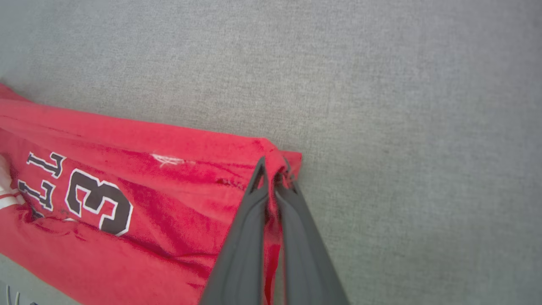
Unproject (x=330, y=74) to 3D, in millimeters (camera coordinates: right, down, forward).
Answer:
(51, -64, 174)

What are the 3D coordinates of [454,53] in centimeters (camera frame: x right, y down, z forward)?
(15.0, -7.9, 16.2)

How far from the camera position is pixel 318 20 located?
190 millimetres

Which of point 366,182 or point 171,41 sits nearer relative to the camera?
point 366,182

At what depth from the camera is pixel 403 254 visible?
14.0cm

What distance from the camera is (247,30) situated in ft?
0.657

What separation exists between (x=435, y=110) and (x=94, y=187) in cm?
30.1

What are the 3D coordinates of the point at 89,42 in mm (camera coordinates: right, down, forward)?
(-218, -129, 240)

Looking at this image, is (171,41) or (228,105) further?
(171,41)

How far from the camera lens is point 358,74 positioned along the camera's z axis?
17.0 cm

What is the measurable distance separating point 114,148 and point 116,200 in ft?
0.157

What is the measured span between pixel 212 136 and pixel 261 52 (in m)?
0.091

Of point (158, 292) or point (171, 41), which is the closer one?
point (158, 292)

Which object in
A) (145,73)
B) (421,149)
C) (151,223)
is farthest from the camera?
(145,73)

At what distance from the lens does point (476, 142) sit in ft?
0.473

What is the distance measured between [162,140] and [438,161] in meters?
0.215

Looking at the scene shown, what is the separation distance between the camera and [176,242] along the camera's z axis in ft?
0.551

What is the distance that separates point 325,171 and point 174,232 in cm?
13.2

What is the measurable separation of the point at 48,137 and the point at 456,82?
0.383 m

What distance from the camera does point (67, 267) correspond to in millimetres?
186

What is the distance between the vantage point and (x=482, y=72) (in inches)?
6.08

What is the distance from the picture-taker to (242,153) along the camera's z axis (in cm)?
16.0

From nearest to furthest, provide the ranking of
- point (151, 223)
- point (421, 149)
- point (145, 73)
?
point (421, 149) → point (151, 223) → point (145, 73)
